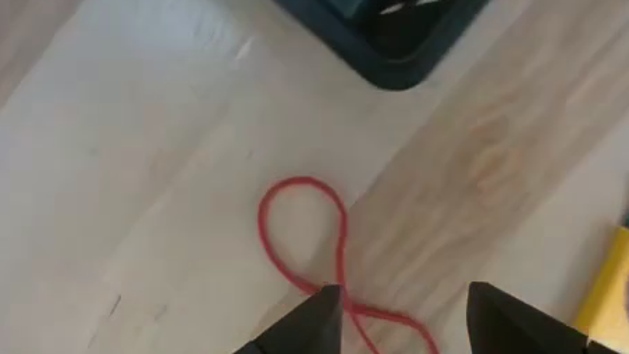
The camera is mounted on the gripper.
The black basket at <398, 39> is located 61 mm from the end effector's fingertips.
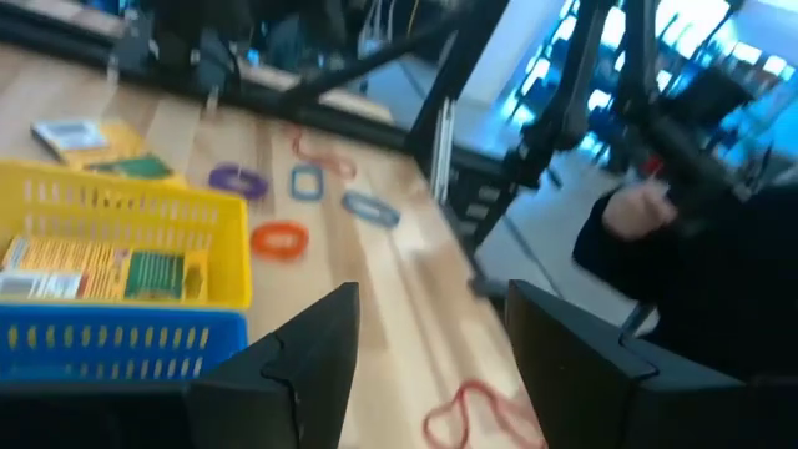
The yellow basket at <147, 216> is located 280 mm from the end effector's fingertips.
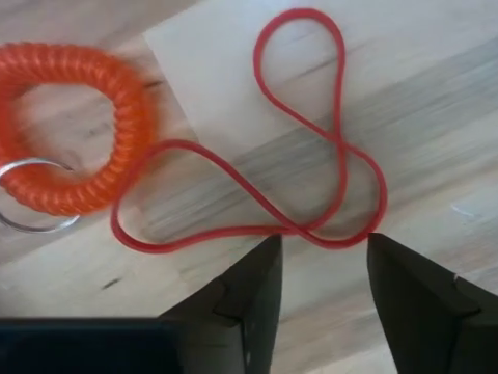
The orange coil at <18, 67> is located 104 mm from the end effector's fingertips.
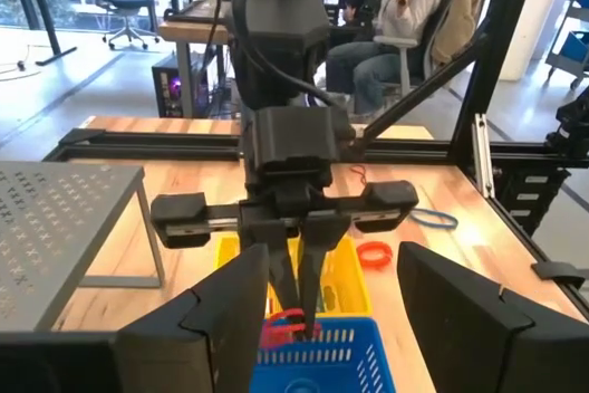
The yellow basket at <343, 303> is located 299 mm from the end effector's fingertips.
